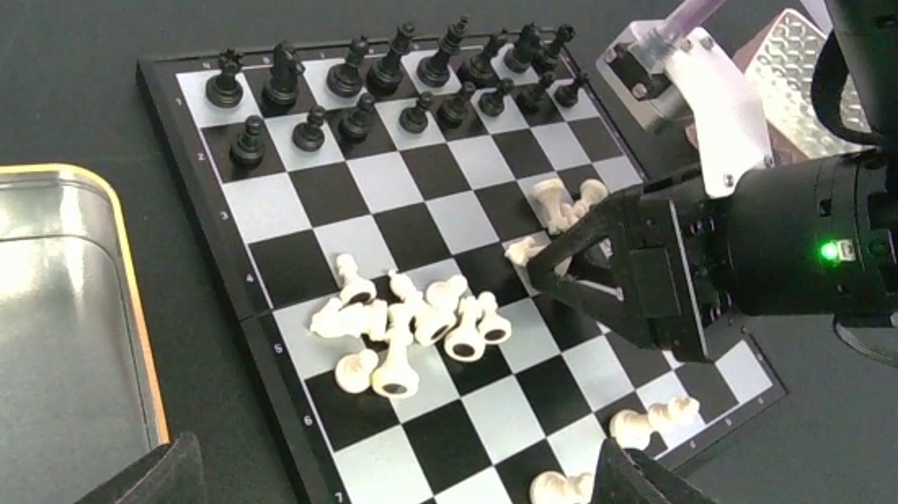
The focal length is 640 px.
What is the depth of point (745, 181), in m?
0.233
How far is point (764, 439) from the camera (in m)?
0.359
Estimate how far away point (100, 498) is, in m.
0.072
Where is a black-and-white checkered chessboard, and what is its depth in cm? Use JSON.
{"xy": [415, 485], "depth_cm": 25.6}
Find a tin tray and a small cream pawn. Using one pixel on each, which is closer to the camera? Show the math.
Tin tray: pixel (15, 390), depth: about 23.1 cm
Small cream pawn: pixel (495, 328), depth: about 29.1 cm
Compare the depths: 23.1 < 29.1
Closer to the camera: tin tray
